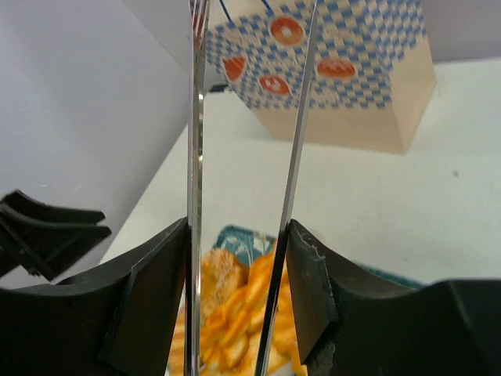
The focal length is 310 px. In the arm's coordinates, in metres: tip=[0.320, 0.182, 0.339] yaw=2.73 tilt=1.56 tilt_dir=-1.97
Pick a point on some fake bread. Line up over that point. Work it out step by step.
Fake bread: at (228, 329)
Going straight down, the gripper lands at: (390, 348)
Error right in the image ≈ -0.176 m
Error up in the image ≈ 0.026 m
Image right, in the arm's axes = (cos(yaw), sin(yaw)) = (cos(2.73), sin(2.73)) = (-0.916, 0.400)
Image up, in the arm's axes = (-sin(yaw), cos(yaw)) = (-0.400, -0.916)
Move = error right × image right + error up × image up = -0.176 × (-0.916, 0.400) + 0.026 × (-0.400, -0.916) = (0.151, -0.094) m
New position = tip + move = (0.320, 0.182) + (0.151, -0.094) = (0.471, 0.088) m
Length of the move = √(0.151² + (-0.094)²) = 0.178 m
Already lined up (within 0.02 m)? 0.178 ≥ 0.02, so no
